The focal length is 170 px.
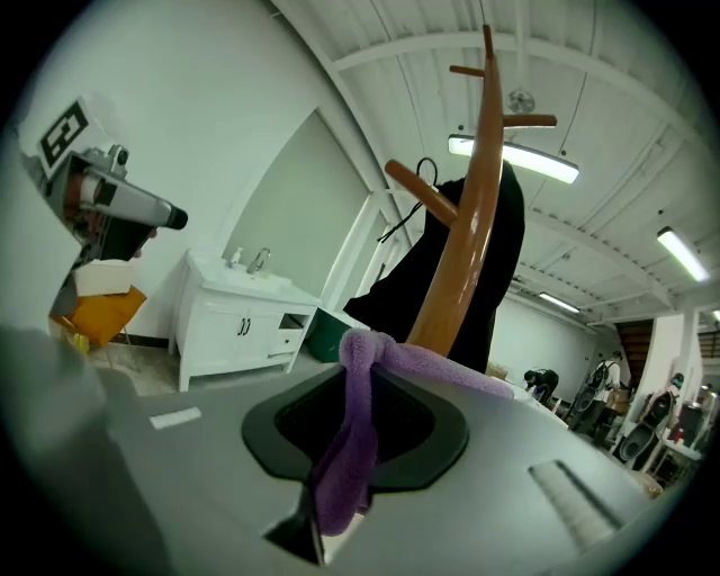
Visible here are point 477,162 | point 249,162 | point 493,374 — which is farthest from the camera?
point 493,374

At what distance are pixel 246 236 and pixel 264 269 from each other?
0.321 meters

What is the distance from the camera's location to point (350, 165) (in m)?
1.963

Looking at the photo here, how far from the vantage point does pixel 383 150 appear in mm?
1826

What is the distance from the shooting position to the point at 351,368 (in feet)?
0.312

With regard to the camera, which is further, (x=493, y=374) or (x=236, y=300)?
(x=493, y=374)

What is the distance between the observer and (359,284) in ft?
10.296

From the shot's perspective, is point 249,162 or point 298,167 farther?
point 298,167

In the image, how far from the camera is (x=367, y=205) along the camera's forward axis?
2.531 metres

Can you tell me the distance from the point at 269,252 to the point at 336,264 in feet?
4.221

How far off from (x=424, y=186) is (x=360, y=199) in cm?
254.0

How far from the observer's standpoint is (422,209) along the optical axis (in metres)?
2.891

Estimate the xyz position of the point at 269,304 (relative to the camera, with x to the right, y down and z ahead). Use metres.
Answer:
(-0.596, 0.151, 1.035)

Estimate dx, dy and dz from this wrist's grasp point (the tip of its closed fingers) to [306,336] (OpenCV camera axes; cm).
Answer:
(-64.6, 62.4, 185.9)

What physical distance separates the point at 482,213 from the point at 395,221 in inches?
135.02

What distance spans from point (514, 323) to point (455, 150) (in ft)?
13.847

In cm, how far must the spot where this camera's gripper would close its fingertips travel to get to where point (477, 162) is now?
20.2

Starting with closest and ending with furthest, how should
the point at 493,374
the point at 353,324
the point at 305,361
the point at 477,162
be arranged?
the point at 477,162 < the point at 305,361 < the point at 353,324 < the point at 493,374

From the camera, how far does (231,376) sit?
1025 millimetres

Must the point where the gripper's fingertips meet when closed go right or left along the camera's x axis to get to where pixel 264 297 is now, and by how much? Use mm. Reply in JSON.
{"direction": "left", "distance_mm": 582}

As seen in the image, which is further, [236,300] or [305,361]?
[305,361]

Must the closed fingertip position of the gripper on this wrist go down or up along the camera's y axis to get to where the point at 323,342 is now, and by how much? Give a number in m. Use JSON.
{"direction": "down", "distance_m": 0.675}

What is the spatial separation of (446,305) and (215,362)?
1.294 m

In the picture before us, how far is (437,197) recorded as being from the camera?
5.19 inches

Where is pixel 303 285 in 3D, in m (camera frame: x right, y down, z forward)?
(-0.706, 0.047, 2.046)

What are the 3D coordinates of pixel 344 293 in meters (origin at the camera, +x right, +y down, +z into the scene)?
(-0.258, 0.195, 2.835)

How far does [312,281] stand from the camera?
2.173 m
